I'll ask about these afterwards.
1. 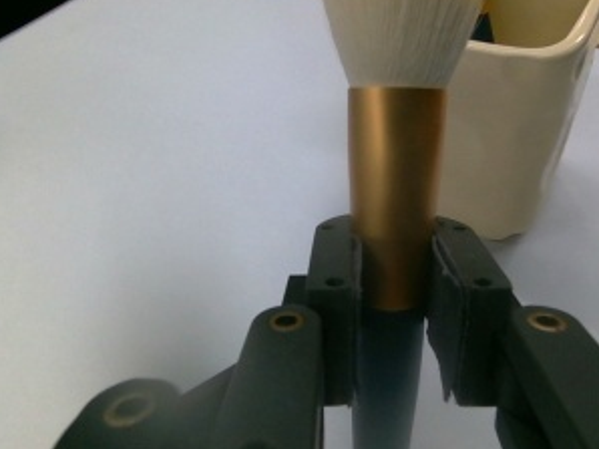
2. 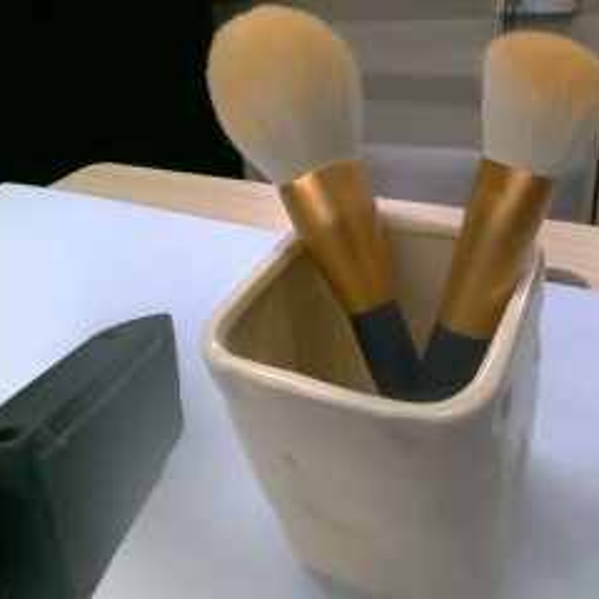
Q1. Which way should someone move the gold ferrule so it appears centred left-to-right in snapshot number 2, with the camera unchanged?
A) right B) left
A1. B

